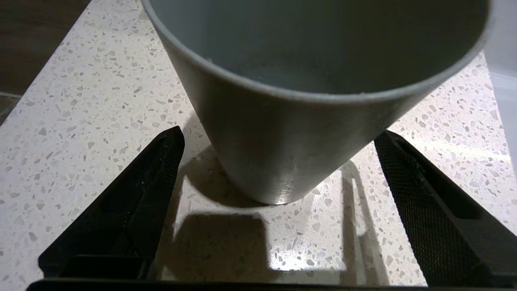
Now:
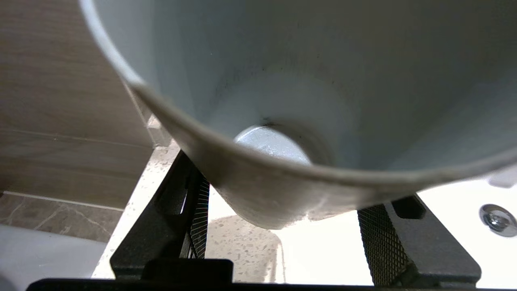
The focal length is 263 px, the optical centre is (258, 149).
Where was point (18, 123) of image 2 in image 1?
out of view
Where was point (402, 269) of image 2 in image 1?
on the gripper
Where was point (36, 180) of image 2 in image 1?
out of view
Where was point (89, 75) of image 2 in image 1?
out of view
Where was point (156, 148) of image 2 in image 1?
out of view
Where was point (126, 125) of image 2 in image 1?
out of view
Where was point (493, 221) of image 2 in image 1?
out of view
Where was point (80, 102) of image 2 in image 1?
out of view
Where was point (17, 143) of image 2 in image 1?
out of view
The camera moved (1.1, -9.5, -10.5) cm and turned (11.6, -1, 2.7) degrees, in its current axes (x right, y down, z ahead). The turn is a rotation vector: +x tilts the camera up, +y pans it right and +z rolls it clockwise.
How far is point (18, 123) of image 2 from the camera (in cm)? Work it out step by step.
Match in image 1: out of view, so can't triangulate
Depth ≈ 36.1 cm
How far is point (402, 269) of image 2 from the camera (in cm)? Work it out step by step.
Match in image 1: it moves with the camera, so can't triangulate
Depth ≈ 7.6 cm
